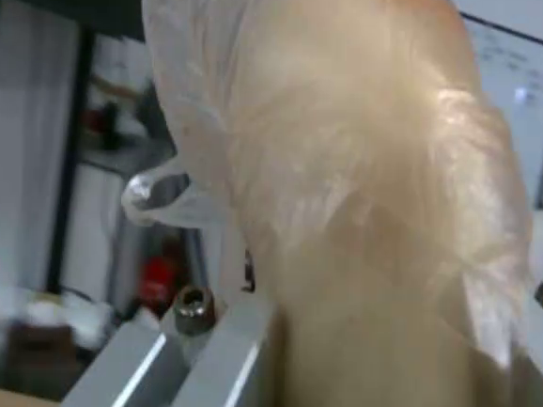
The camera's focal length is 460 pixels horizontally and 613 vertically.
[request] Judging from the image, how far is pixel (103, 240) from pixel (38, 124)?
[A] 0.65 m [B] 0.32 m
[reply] [A]
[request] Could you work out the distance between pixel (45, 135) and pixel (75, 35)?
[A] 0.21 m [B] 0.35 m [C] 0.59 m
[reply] [A]
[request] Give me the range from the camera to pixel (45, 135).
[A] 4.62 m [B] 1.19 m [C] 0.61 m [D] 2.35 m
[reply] [B]
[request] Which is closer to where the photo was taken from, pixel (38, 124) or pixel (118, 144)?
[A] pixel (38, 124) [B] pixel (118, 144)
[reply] [A]
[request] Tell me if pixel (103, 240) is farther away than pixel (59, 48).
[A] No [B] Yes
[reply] [B]
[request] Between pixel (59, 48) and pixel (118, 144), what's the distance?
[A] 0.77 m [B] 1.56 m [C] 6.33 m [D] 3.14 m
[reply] [A]
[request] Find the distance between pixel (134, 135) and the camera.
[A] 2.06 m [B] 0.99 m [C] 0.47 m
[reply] [A]
